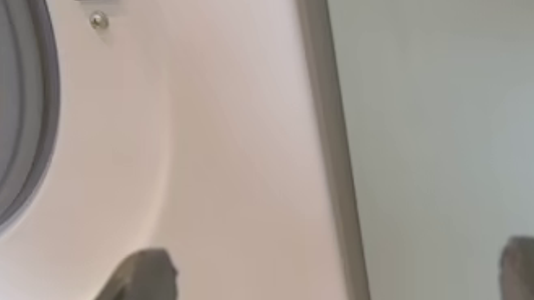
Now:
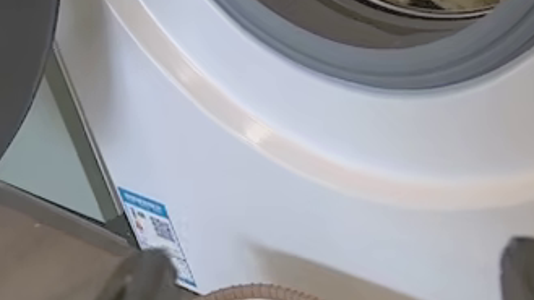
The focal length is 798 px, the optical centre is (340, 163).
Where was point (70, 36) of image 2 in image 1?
out of view
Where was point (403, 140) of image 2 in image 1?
out of view
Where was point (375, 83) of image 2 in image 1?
out of view
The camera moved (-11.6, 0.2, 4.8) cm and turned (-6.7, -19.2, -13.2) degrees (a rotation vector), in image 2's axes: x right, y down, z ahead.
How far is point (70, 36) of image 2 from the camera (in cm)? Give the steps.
Match in image 1: out of view, so can't triangulate
Depth ≈ 65.9 cm
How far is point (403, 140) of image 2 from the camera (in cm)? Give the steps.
Match in image 1: out of view, so can't triangulate
Depth ≈ 52.8 cm
